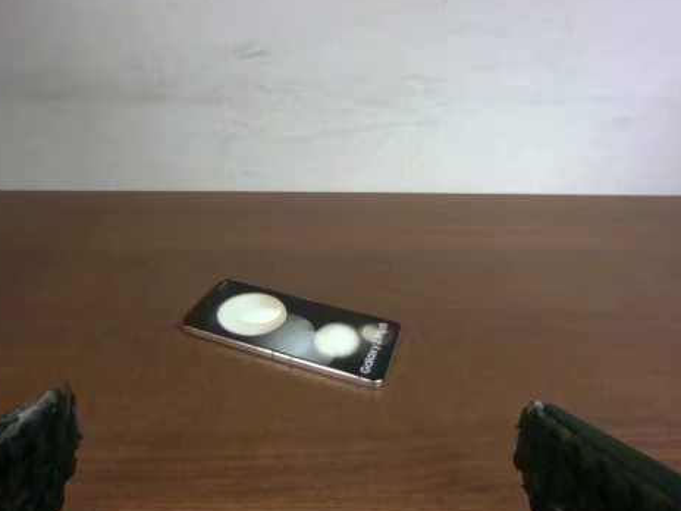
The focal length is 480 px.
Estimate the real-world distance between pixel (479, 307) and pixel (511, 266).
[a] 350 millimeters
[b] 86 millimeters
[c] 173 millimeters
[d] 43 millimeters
b
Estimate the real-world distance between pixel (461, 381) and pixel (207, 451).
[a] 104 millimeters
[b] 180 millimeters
b
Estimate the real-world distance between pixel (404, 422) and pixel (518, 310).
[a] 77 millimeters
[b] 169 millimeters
b
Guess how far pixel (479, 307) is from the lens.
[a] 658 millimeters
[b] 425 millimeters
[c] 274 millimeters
b
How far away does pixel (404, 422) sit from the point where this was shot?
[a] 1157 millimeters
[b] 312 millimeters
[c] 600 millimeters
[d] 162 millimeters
b
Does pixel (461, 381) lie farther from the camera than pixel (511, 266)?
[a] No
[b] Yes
a
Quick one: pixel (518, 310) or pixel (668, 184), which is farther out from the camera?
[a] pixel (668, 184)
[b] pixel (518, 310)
a
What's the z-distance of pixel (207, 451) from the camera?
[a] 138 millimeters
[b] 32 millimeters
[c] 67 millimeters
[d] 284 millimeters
d
